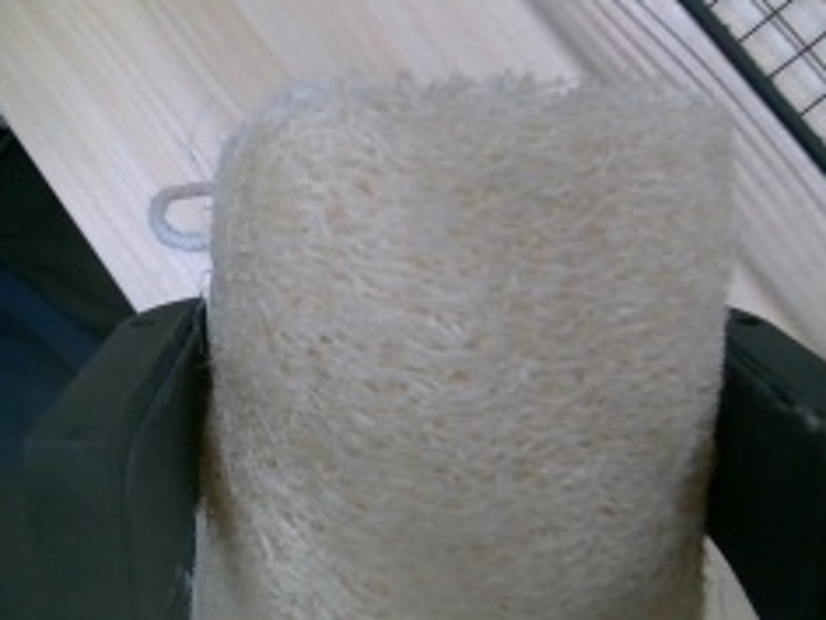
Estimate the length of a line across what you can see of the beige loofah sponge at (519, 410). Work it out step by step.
True span ≈ 5.3 cm
Edge pixels: (216, 390), (712, 423)
Span in pixels = √((712 - 216)² + (423 - 390)²) = 497 px
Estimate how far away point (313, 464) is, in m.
0.076
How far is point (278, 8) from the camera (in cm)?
26.2
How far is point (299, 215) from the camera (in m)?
0.072
